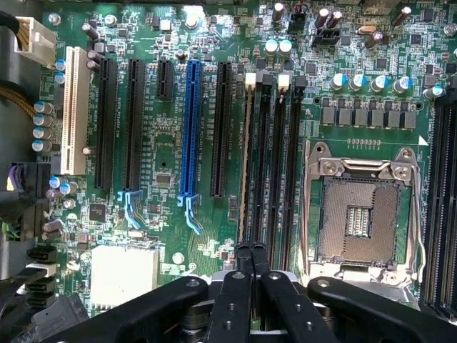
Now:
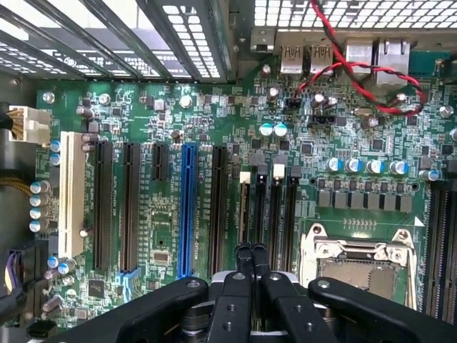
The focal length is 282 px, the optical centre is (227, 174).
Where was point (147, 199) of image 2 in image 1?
[151, 120]
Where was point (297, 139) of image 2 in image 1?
[301, 59]
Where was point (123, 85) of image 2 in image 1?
[130, 6]
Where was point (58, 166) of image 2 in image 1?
[62, 84]
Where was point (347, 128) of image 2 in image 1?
[351, 48]
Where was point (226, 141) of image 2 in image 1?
[230, 61]
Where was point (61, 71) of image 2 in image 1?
out of view
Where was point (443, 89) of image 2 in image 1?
[448, 8]
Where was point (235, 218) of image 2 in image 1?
[239, 138]
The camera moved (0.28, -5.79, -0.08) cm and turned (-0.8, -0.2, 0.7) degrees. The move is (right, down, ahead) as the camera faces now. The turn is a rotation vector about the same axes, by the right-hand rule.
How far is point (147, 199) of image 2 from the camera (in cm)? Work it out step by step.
Same point in image 1: (151, 120)
Lens distortion: small
With the camera's turn undone = (151, 120) rotated by (0.8, 0.2, -0.7) degrees = (151, 117)
Disparity in y = 117 - 199 = -82 px
Pixels from centre = 117 - 174 = -57 px
Depth = (focal length * move down - pixels from centre * move ahead) / disparity = (282 * (-5.79) - (-57) * (-0.08)) / (-82) = (-1632.78 - 4.56) / (-82) = -1637.34 / (-82) = 20.0 cm
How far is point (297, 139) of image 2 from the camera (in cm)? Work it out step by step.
Same point in image 1: (301, 59)
Lens distortion: small
With the camera's turn undone = (301, 59) rotated by (0.8, 0.2, -0.7) degrees = (301, 53)
Disparity in y = 53 - 139 = -86 px
Pixels from centre = 53 - 174 = -121 px
Depth = (focal length * move down - pixels from centre * move ahead) / disparity = (282 * (-5.79) - (-121) * (-0.08)) / (-86) = (-1632.78 - 9.68) / (-86) = -1642.46 / (-86) = 19.1 cm
